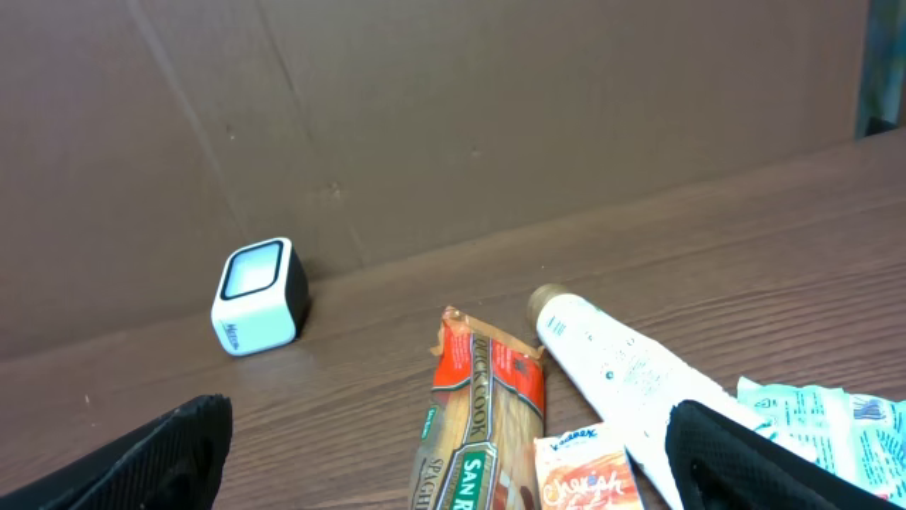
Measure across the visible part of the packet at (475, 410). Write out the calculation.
Real size ≈ 7.7 cm
Endpoints: (429, 408), (542, 414)
Size in pixels = sqrt((542 - 429)^2 + (414 - 408)^2) = 113 px
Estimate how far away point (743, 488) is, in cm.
7.1
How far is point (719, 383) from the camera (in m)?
0.313
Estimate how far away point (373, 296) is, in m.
0.576
